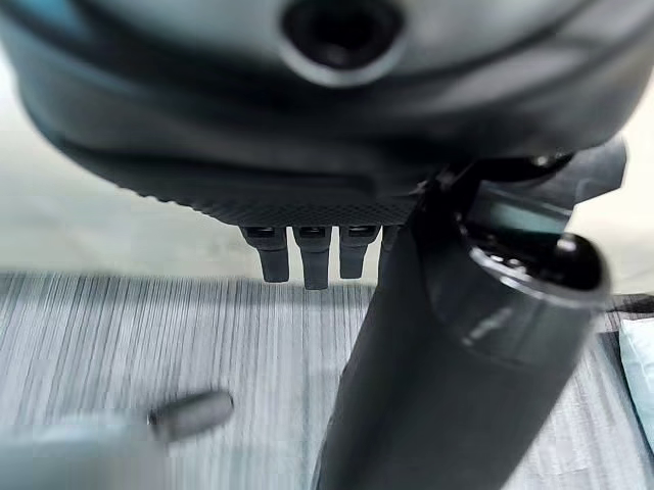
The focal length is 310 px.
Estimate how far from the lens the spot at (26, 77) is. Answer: Maybe 49 mm.
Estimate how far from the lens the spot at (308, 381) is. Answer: Maybe 615 mm.
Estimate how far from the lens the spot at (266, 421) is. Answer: Maybe 577 mm.
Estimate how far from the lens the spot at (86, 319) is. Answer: Maybe 589 mm.
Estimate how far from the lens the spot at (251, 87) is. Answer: Maybe 48 mm.
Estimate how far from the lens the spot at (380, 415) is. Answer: Maybe 75 mm.
